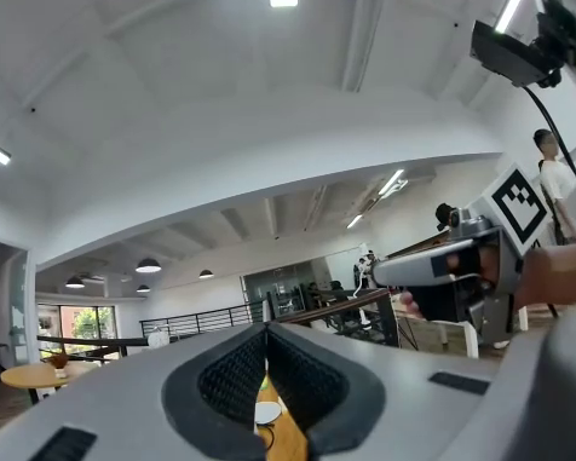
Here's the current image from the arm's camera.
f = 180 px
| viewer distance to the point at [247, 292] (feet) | 22.9 |
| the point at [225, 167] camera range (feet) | 5.8 |
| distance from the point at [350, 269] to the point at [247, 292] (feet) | 14.1 |
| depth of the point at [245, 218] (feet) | 18.6 |
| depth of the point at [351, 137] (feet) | 6.3 |
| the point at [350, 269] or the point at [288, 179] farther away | point at [350, 269] |
